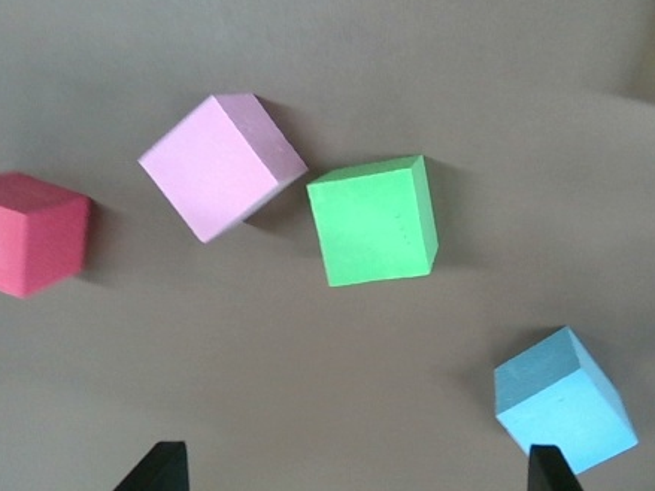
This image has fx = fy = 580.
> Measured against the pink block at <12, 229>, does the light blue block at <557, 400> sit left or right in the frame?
Right
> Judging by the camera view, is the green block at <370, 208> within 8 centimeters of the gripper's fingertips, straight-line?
No
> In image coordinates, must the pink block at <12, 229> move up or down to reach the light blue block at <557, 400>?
Down
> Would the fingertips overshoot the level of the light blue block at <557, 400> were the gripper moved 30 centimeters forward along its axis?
Yes
